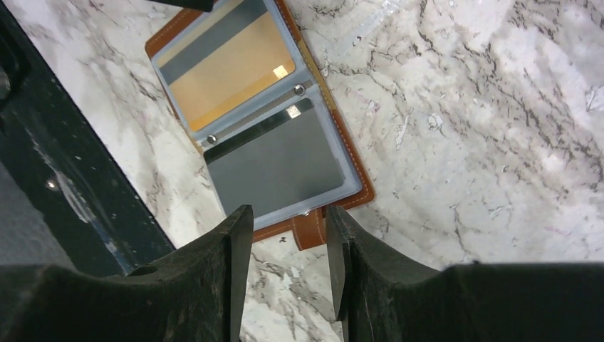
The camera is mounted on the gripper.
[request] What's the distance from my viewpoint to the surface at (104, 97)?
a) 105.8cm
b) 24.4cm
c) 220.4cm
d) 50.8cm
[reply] b
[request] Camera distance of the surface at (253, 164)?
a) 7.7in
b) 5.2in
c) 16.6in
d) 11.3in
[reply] a
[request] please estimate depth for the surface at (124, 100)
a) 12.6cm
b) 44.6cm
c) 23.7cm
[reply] c
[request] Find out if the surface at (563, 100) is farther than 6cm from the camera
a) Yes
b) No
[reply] a
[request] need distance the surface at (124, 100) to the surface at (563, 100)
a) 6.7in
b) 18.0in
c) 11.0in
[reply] c
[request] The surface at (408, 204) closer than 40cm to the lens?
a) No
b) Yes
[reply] b
